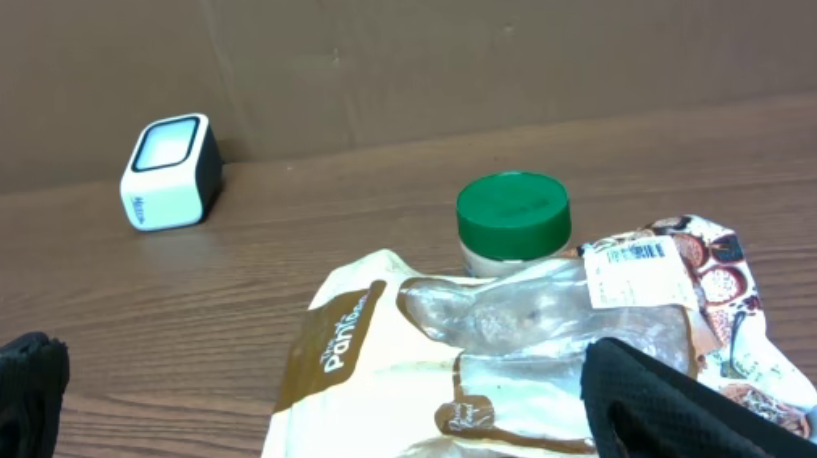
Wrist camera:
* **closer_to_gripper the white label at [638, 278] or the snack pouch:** snack pouch
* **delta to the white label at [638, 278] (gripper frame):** 13.5 cm to the right; 6.9 cm down; 12.1 cm forward
